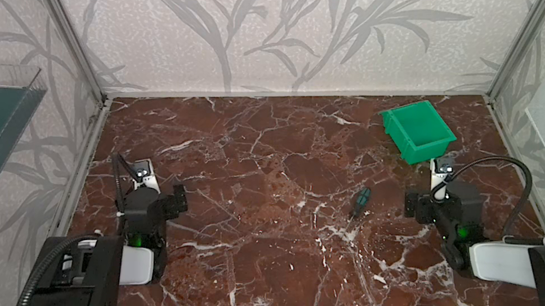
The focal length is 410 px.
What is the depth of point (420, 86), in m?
1.28
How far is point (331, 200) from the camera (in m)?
1.01
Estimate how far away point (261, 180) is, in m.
1.05
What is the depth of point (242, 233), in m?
0.95
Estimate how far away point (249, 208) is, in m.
1.00
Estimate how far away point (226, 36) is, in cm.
112.5
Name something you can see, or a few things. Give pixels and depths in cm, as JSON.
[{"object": "green plastic bin", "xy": [417, 131], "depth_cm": 105.2}, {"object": "green black screwdriver", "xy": [365, 197], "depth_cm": 99.7}]
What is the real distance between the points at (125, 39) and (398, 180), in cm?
81.4
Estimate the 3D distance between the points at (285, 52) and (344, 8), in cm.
20.4
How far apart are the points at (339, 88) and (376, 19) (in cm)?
25.8
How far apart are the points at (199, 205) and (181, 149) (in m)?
0.18
